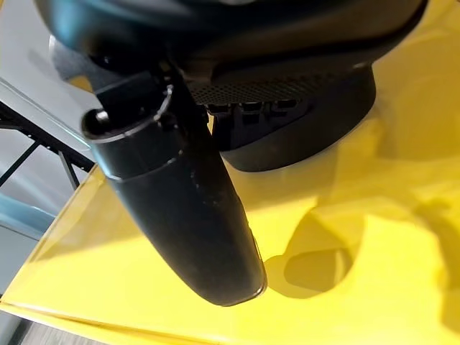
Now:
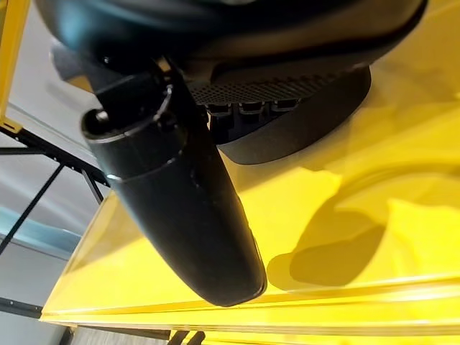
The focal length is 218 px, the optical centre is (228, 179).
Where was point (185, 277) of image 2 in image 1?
on the gripper
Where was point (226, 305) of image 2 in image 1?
on the gripper
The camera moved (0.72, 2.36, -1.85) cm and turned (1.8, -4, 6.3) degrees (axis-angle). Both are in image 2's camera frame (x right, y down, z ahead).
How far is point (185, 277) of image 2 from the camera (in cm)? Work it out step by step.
Same point in image 1: it moves with the camera, so can't triangulate
Estimated depth ≈ 8.0 cm
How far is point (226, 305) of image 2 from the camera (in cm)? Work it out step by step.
Same point in image 1: it moves with the camera, so can't triangulate
Estimated depth ≈ 9.0 cm
